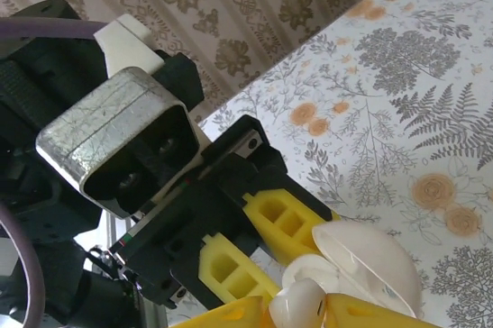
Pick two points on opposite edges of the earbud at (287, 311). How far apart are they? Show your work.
True size ≈ 1.4 cm
Edges: (269, 305), (321, 324)
Size in the image = sqrt((321 - 269)^2 + (324 - 305)^2) = 55 px
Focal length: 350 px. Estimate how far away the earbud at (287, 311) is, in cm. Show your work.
Distance = focal length * true size / size in the image = 350 * 1.4 / 55 = 8.9 cm
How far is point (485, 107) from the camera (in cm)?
36.2
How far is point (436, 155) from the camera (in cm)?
35.9
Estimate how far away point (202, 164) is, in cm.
18.0
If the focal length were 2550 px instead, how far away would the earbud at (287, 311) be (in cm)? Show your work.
Distance = focal length * true size / size in the image = 2550 * 1.4 / 55 = 64.9 cm
